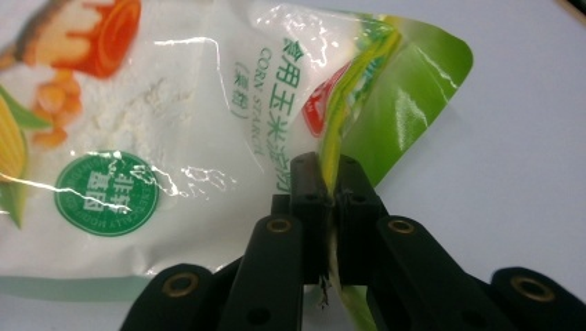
At what distance from the camera does the bag seen at (138, 138) appear, in cm? Roughly is fine. Tell me briefly. 8 centimeters, roughly.
More than 20 centimeters between the camera and the spot at (44, 271)? no
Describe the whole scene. A black gripper is closed on the edge of a shiny plastic package labelled corn starch. The package is mostly white with green parts and has pictures of corn and powder on it. It is in front of a plain, pale surface.
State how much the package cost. The photo can't show its price.
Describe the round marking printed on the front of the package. It is a green circle with white Chinese characters in the middle and small lettering around its edge.
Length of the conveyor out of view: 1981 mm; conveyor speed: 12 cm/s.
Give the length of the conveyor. 1981 mm
